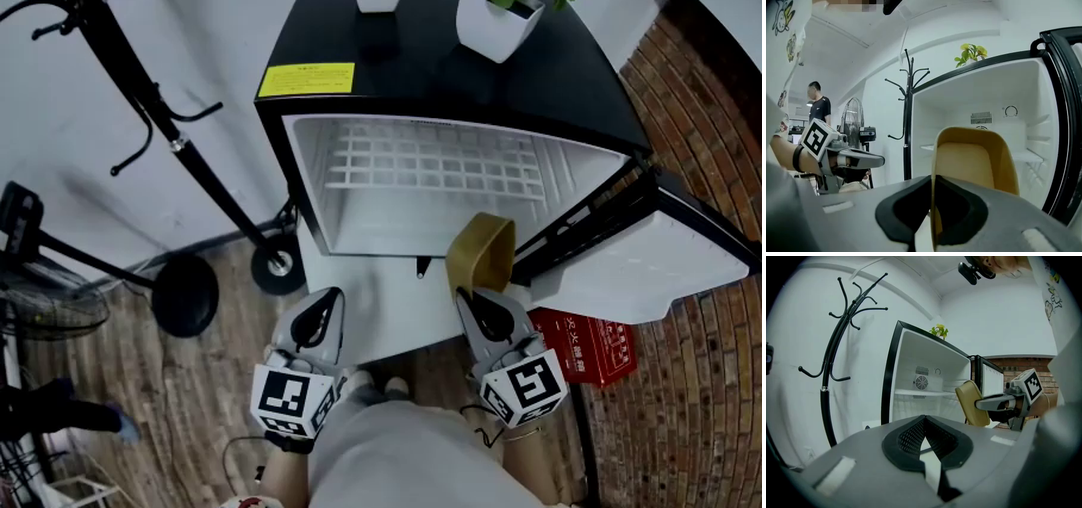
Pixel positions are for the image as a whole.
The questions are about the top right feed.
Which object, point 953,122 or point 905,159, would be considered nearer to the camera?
point 953,122

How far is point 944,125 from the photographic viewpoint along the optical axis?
1.439 ft

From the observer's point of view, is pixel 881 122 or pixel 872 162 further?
pixel 881 122

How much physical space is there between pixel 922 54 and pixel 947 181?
128.7 centimetres

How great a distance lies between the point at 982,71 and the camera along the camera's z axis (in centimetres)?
16.0

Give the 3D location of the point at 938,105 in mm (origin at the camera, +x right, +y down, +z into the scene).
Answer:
(61, -90, 388)

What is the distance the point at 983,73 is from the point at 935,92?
0.524 feet

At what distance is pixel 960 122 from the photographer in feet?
1.30

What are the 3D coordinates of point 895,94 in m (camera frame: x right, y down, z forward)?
(-0.351, -0.381, 1.078)

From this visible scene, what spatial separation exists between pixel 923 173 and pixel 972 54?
480 mm

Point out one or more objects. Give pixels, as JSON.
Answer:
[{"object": "container", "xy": [973, 161]}]

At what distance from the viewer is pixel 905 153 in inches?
26.34

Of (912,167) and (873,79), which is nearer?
(912,167)

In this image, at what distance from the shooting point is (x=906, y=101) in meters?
0.69

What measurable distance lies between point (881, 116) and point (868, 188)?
132.1 centimetres

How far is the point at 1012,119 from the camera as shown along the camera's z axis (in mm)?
238

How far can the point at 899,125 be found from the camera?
989 mm

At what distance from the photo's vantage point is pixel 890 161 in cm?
103.8
